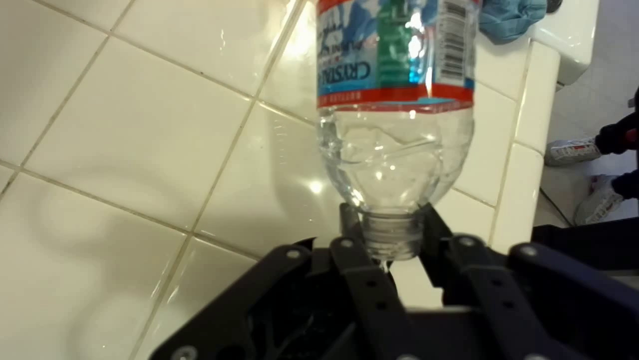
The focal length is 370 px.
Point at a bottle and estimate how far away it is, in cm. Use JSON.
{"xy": [396, 44], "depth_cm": 12.8}
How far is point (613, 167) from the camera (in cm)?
158.4
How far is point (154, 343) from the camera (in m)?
0.225
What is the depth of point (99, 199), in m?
0.238
